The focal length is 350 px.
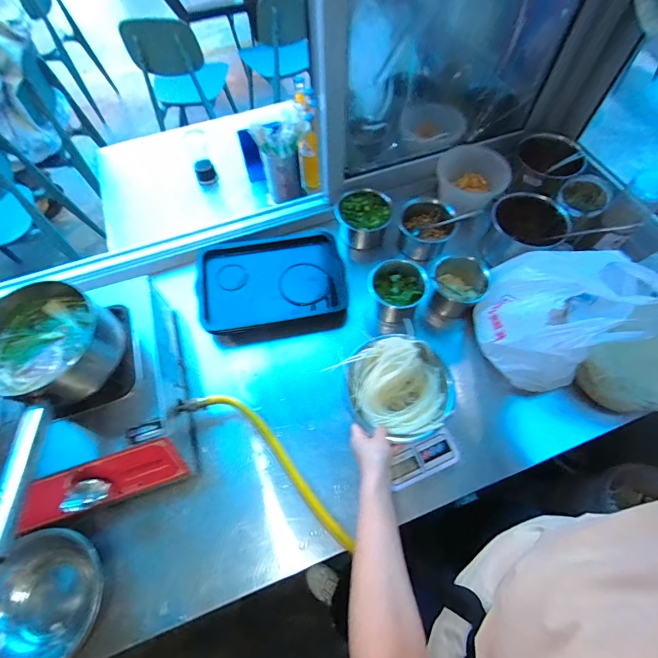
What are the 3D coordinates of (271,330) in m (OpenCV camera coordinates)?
(-0.122, 0.003, 0.742)

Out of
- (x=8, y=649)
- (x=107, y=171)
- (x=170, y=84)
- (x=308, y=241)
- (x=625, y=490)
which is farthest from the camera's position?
(x=170, y=84)

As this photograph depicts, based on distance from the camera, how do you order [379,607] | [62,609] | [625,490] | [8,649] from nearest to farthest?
[379,607] → [8,649] → [62,609] → [625,490]

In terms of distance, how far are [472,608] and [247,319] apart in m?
0.577

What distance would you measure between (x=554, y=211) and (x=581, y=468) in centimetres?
79.6

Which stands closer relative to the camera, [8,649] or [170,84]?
[8,649]

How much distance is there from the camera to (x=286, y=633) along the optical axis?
1104mm

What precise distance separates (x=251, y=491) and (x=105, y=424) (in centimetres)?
27.2

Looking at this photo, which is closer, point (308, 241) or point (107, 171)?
point (308, 241)

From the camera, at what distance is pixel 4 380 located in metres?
0.519

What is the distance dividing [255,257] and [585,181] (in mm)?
758

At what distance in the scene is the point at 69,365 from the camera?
53.1 cm

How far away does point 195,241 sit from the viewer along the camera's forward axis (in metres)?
0.840

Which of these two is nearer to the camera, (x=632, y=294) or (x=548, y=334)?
(x=548, y=334)

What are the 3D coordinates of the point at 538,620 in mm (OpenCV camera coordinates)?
(131, 182, 218)

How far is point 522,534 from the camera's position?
42.8 centimetres

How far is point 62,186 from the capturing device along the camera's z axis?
1.700 meters

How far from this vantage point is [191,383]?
74.6cm

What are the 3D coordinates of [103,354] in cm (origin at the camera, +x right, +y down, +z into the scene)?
(-36.0, 4.0, 55.7)

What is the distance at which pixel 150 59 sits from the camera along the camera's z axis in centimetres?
169.3

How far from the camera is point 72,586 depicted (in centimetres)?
56.0

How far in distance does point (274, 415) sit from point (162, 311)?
30.9 cm

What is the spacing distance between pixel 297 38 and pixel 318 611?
2482 mm
